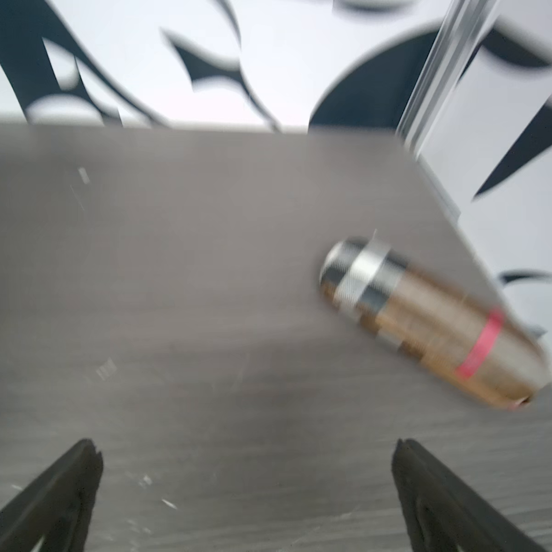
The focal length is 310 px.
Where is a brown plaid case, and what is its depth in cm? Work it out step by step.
Position in the image: (463, 338)
Endpoints: (416, 357), (455, 290)
Size in pixels = √((455 − 416)² + (357 − 290)²) = 78 px
Real size ≈ 5.7 cm
Depth = focal length × real size / size in pixels = 310 × 5.7 / 78 = 22.7 cm
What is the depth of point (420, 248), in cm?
32.1
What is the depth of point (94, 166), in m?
0.356
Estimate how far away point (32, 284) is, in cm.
25.1
